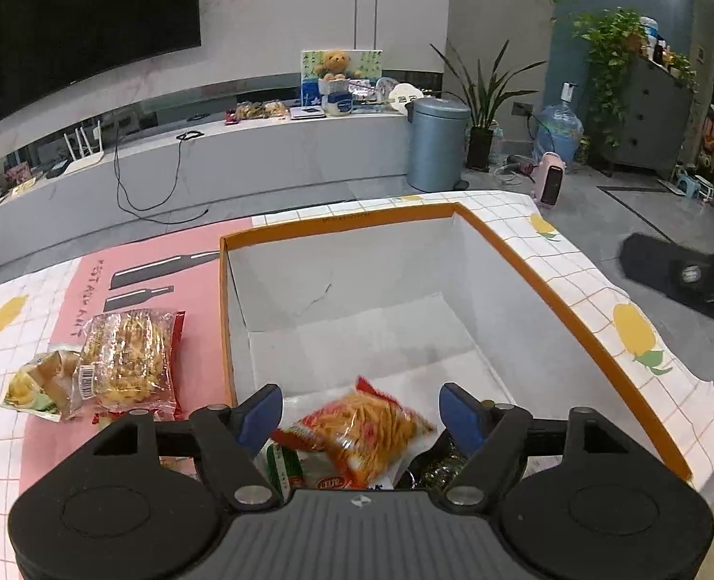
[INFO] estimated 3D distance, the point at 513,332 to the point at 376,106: 1436 millimeters
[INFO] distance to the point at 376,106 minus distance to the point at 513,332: 1169 millimeters
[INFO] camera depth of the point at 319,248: 287 millimeters
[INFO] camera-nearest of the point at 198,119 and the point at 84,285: The point at 84,285
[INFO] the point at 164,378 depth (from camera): 245 millimeters
